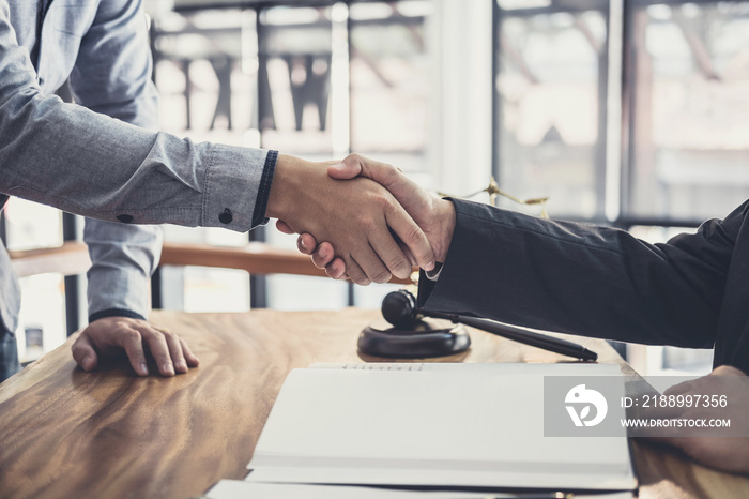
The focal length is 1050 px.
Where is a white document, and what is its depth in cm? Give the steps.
Position in the image: (432, 431)
Edge pixels: (265, 424), (625, 440)
Span in pixels = √((625 − 265)² + (440 − 424)²) = 360 px
True span ≈ 28.1 cm
Distance = focal length × true span ÷ span in pixels = 1050 × 28.1 ÷ 360 = 82.0 cm
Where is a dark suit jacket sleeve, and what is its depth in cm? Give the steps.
Position in the image: (586, 277)
Edge pixels: (423, 281), (724, 287)
Span in pixels = √((724 − 423)² + (287 − 281)²) = 301 px
True span ≈ 29.9 cm
Distance = focal length × true span ÷ span in pixels = 1050 × 29.9 ÷ 301 = 104.3 cm
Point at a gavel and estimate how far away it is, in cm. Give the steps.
Position in the image: (412, 315)
Edge pixels: (382, 304), (596, 353)
Span in pixels = √((596 − 382)² + (353 − 304)²) = 220 px
True span ≈ 23.0 cm
Distance = focal length × true span ÷ span in pixels = 1050 × 23.0 ÷ 220 = 109.8 cm
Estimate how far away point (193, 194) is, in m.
1.050
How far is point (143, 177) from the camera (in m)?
1.031
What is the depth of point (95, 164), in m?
1.031
